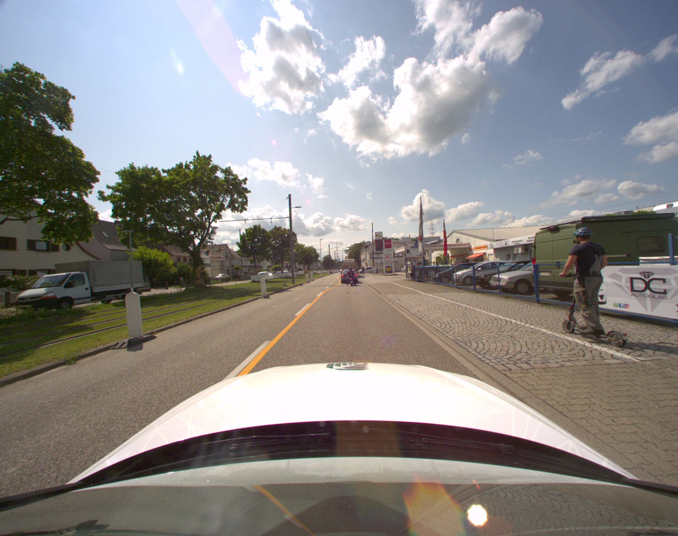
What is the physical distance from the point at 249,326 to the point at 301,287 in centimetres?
1767

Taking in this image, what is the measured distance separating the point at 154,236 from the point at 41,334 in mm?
16941

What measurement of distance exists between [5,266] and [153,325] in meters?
26.9

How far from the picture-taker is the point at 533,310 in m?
7.27

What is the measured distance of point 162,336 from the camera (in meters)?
6.60

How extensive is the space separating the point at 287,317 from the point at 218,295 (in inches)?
541

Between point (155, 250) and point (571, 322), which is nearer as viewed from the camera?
point (571, 322)

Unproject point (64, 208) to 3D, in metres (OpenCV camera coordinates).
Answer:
(-13.64, -2.79, 12.37)

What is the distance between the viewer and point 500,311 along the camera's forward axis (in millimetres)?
7346

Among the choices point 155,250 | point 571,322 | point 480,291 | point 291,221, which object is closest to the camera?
point 571,322

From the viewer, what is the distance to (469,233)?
46.2m

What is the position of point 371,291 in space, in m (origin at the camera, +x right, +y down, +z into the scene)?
(1.82, 1.61, 16.63)

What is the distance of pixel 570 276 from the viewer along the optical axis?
15.3 ft

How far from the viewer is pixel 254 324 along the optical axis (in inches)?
286

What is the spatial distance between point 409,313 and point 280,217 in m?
23.5

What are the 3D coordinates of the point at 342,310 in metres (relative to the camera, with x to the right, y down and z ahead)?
(-0.06, 1.56, 9.11)

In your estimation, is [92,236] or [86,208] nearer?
[86,208]

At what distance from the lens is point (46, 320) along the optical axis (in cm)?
1050

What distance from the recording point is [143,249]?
125 feet

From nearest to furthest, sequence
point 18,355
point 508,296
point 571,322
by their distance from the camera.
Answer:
point 571,322, point 18,355, point 508,296

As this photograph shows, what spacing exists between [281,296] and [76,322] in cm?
889

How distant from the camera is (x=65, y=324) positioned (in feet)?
30.7
